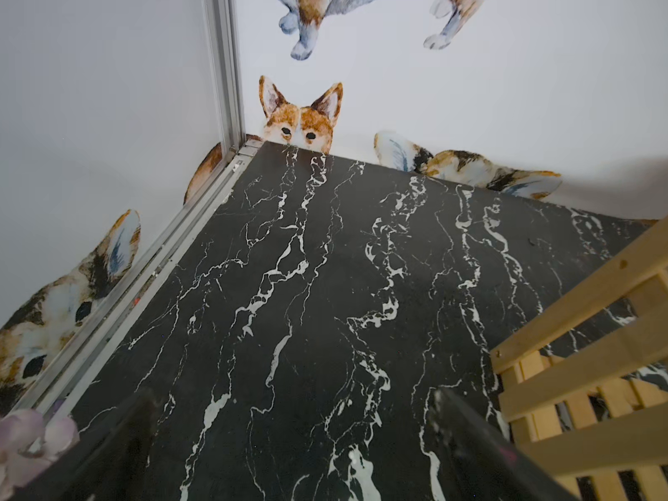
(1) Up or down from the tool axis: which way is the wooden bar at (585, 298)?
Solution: down
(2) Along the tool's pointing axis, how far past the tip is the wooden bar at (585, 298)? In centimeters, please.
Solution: about 8.9cm
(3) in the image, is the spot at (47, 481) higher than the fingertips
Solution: no
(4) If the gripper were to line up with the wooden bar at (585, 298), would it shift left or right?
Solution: right
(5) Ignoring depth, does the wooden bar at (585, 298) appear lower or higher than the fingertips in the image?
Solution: higher
